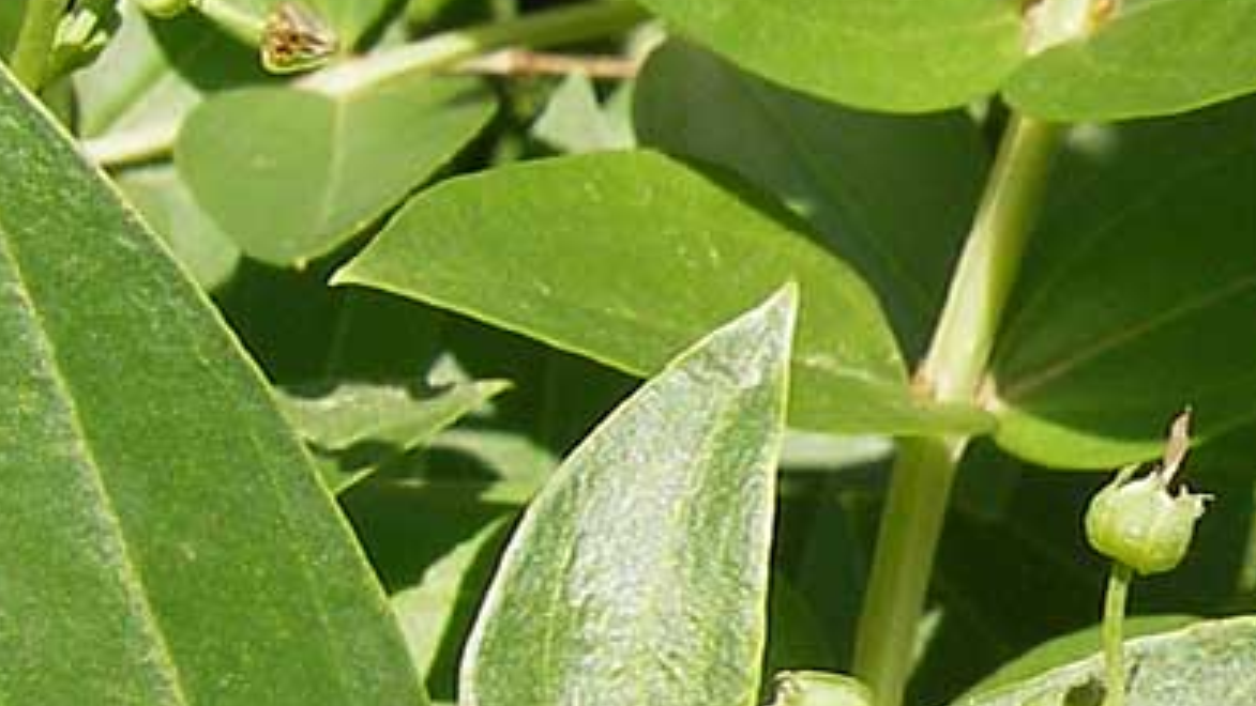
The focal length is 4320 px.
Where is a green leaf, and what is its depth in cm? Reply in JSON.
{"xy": [139, 611], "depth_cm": 17.8}
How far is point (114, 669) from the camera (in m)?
0.178
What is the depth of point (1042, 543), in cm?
23.1
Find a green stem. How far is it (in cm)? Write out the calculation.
Location: (399, 62)
Endpoints: (85, 152), (644, 11)
Size in the image = √((644 - 85)² + (152 - 11)²) = 577 px
Physical size ≈ 3.1 cm
Distance from the camera = focal length × physical size / size in the image = 4320 × 3.1 / 577 = 23.2 cm
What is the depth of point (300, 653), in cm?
17.9
